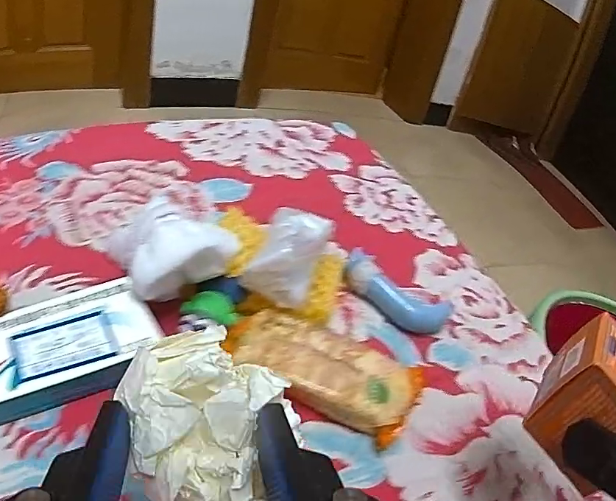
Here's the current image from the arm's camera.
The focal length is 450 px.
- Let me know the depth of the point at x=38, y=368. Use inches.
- 6.4 inches.
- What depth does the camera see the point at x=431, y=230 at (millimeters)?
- 366 millimeters.
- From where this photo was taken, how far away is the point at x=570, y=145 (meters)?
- 2.426 meters.
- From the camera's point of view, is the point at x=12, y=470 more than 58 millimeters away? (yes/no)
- Yes.
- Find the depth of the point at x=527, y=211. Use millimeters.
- 1843 millimeters.
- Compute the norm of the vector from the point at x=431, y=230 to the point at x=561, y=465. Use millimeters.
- 238 millimeters.
